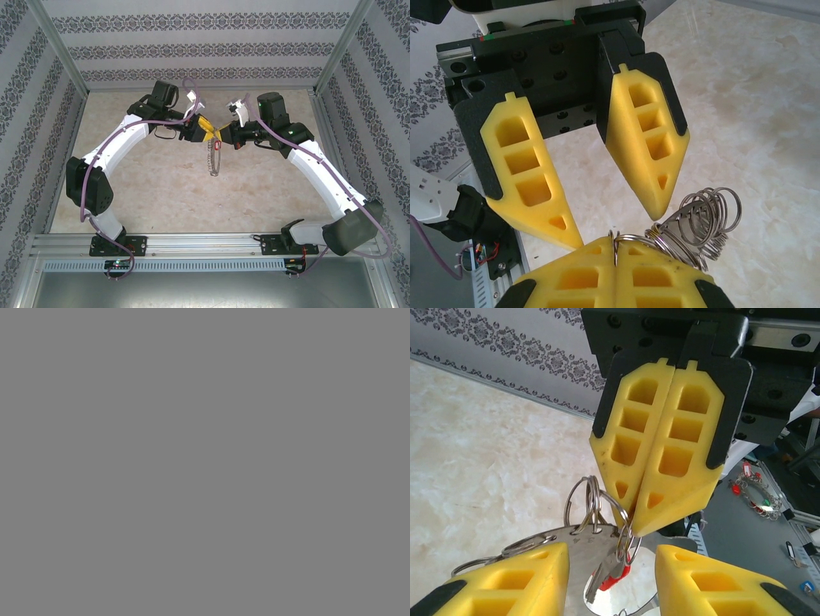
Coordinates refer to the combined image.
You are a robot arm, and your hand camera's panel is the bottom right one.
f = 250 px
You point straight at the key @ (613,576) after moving 0.0 inches right and 0.8 inches down.
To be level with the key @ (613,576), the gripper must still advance 0.3 inches.
